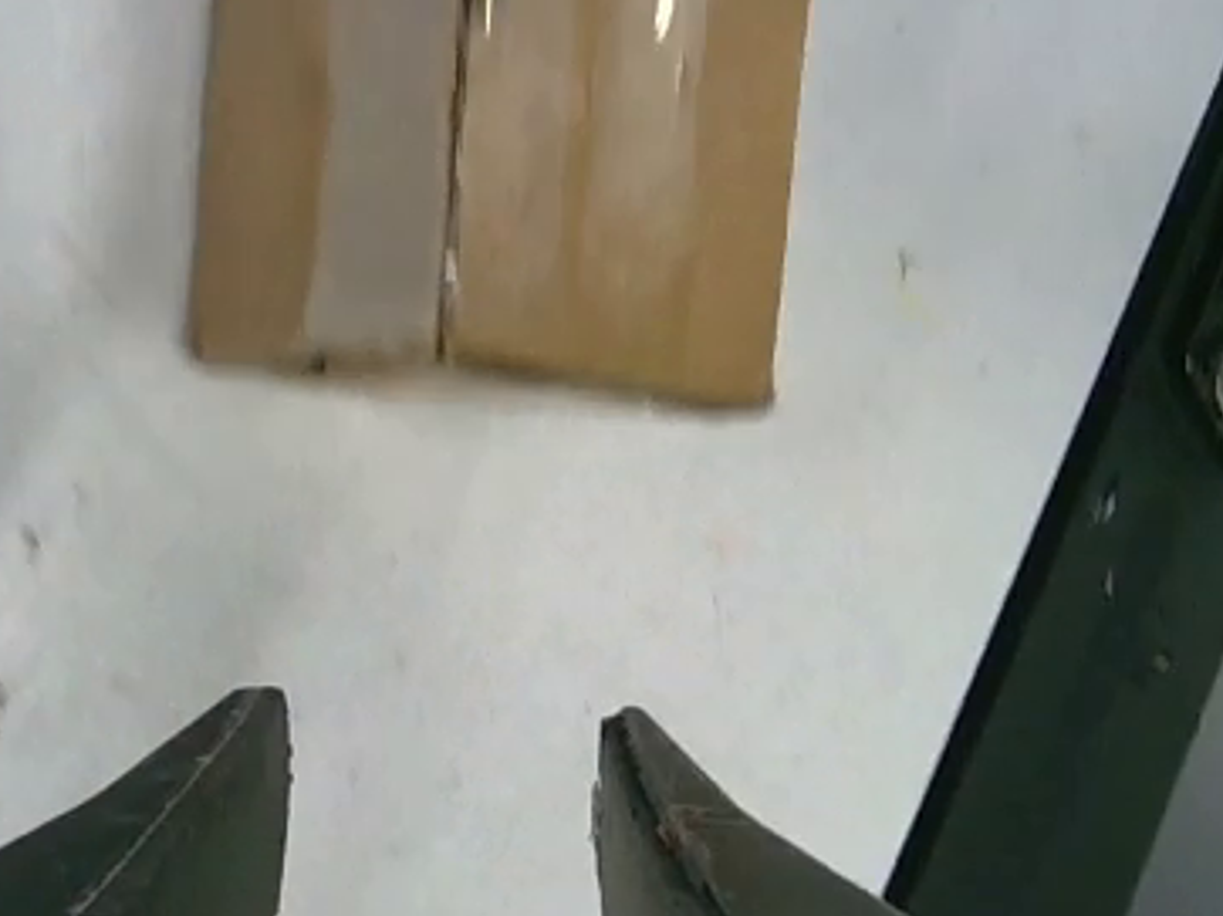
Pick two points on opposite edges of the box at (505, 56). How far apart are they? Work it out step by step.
Actual size ≈ 9.7 cm
Opposite edges: (215, 31), (798, 83)
Size in pixels = √((798 − 215)² + (83 − 31)²) = 585 px
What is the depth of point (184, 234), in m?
0.229
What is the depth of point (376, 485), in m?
0.260
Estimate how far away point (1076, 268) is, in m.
0.413
